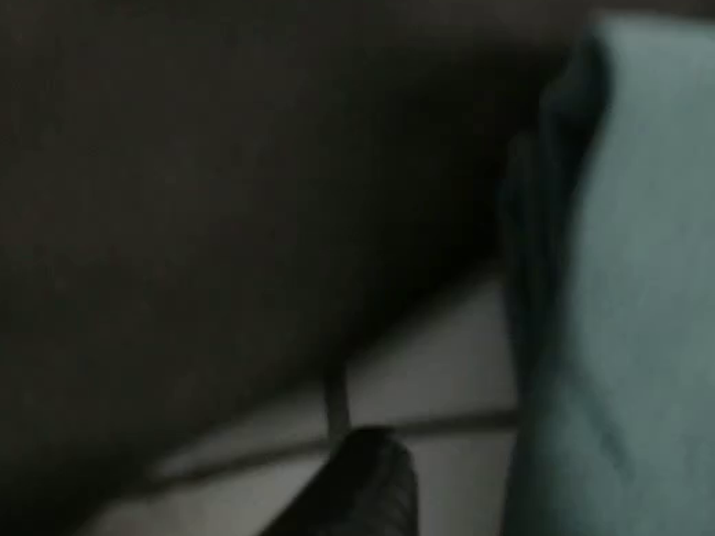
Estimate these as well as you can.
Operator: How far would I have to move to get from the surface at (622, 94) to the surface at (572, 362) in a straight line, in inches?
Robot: 1.4 inches.
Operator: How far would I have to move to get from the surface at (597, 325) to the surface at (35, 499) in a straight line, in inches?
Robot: 2.5 inches.
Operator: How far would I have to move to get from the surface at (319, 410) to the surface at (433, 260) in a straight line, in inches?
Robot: 0.9 inches.
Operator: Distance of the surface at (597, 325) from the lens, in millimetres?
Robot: 148 millimetres.
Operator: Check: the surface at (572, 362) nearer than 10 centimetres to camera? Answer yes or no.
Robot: No.
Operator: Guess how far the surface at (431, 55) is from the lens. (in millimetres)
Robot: 144 millimetres.
